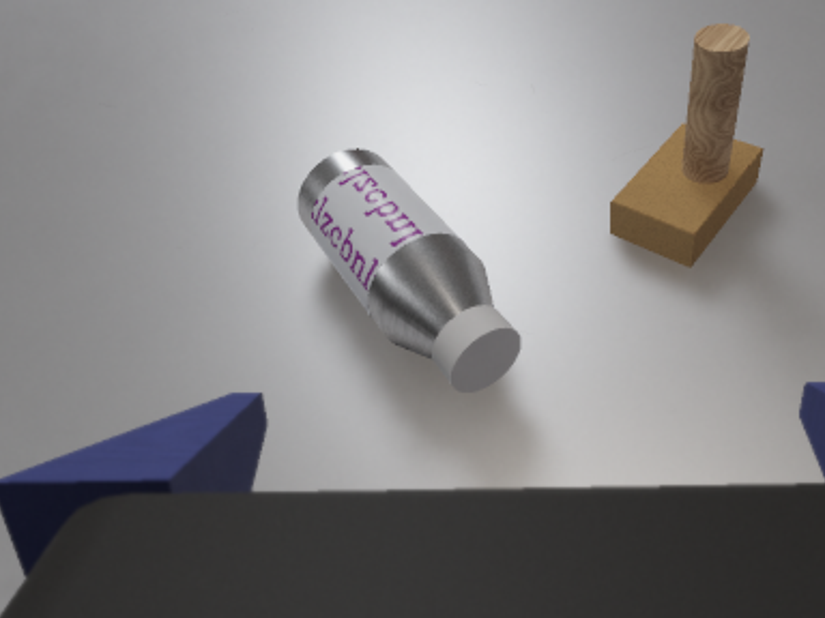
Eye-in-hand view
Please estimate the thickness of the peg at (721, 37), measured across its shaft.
0.019 meters.
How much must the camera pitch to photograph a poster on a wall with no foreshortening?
49°.
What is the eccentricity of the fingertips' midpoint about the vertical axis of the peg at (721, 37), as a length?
0.181 meters.
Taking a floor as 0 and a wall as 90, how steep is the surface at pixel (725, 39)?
1°.
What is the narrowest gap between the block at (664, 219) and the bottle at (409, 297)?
0.065 meters.
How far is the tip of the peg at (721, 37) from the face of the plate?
0.063 meters.
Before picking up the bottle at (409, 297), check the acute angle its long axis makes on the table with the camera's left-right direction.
60°.
